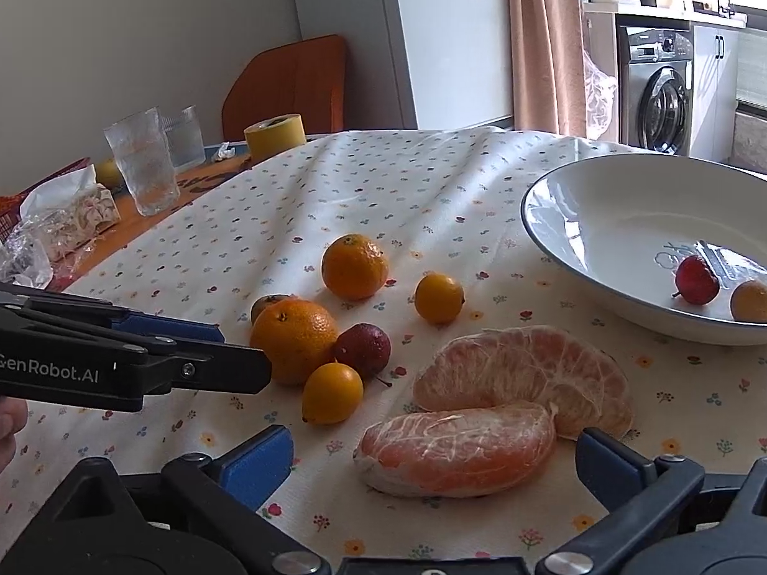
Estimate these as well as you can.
First claim: the yellow tape roll is not nearer the camera than the peeled segment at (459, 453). Second claim: the peeled segment is not nearer the camera than the yellow tape roll. Which is accurate, the second claim or the first claim?
the first claim
If the peeled segment were pushed directly away from the red fruit at (698, 285), would it move to the left or right in the image?
left
Told to pick the object farther left in the photo, which should the robot choose: the peeled segment or the yellow tape roll?
the yellow tape roll
If a detector's box for the yellow tape roll landed squarely on the red fruit at (698, 285), is the box displaced to the right or left of where it belongs?
right
Reading the picture as a north-up map, is the yellow tape roll further south than the peeled segment?
no
